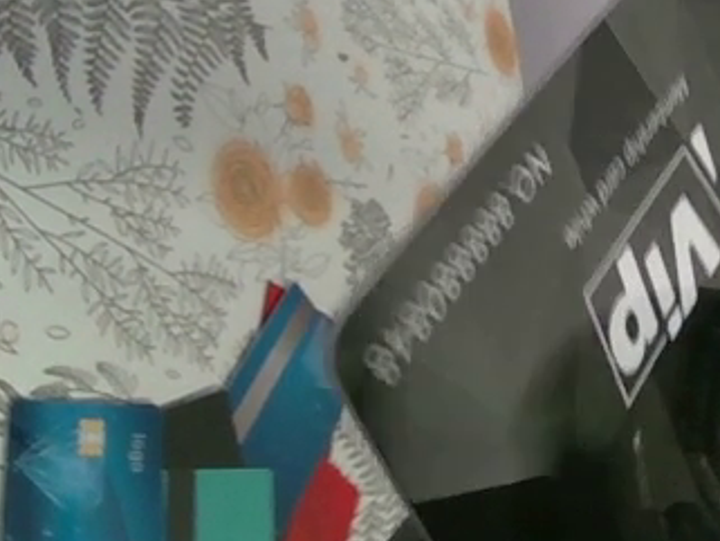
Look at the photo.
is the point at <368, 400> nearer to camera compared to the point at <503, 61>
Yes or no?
Yes.

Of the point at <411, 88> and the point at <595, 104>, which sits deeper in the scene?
The point at <411, 88>.

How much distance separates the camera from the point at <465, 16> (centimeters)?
59 centimetres.

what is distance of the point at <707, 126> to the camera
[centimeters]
11 centimetres.

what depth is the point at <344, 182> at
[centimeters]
45 centimetres.

